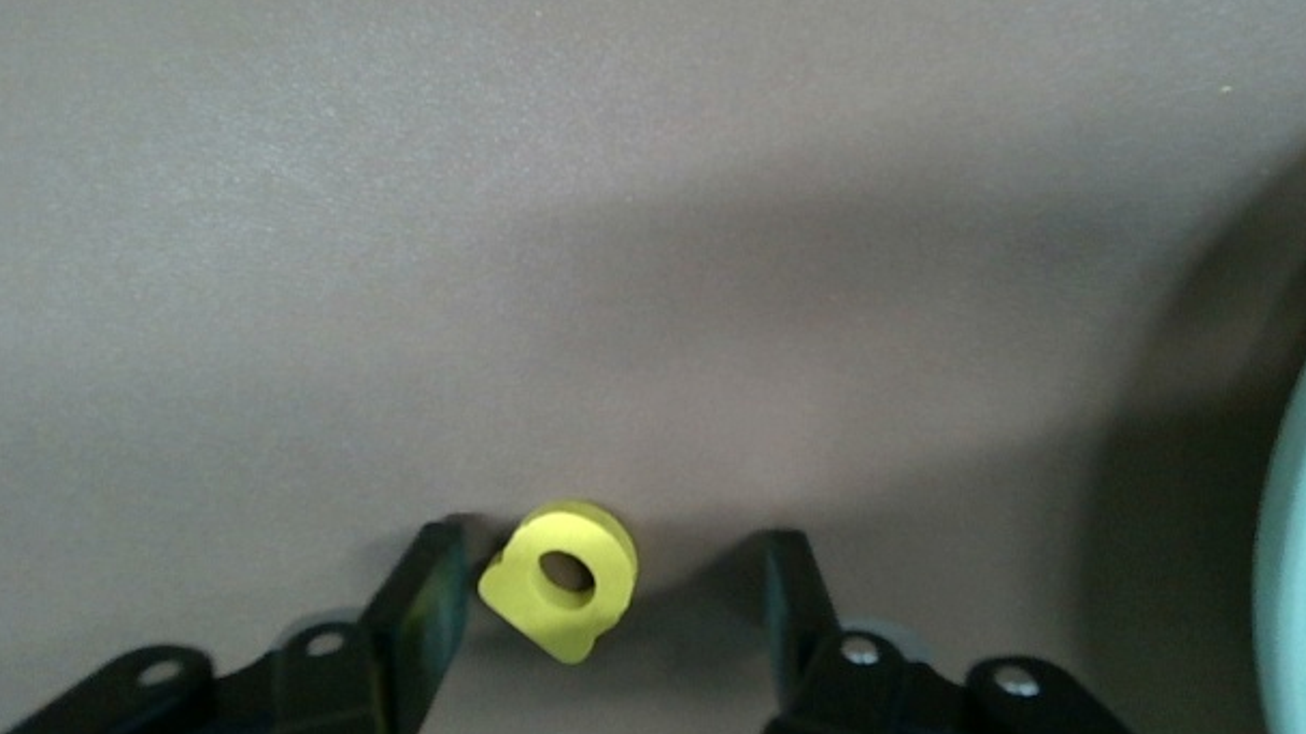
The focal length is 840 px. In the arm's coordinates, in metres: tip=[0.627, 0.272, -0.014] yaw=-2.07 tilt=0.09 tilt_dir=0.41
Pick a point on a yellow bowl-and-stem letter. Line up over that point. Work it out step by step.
Yellow bowl-and-stem letter: pixel (560, 575)
Where the gripper would land: (617, 569)
Offset right in the picture ≈ -0.009 m
Offset up in the picture ≈ 0.003 m
Picture right, in the arm's axes = (cos(yaw), sin(yaw)) = (cos(-2.07), sin(-2.07)) = (-0.479, -0.878)
Picture up, in the arm's axes = (-sin(yaw), cos(yaw)) = (0.878, -0.479)
Move = offset right × picture right + offset up × picture up = -0.009 × (-0.479, -0.878) + 0.003 × (0.878, -0.479) = (0.007, 0.006) m
Goal = tip + move = (0.627, 0.272) + (0.007, 0.006) = (0.634, 0.278) m
Distance to move = √(0.007² + 0.006²) = 0.009 m
Lined up before moving (within 0.02 m)? 0.009 < 0.02, so yes
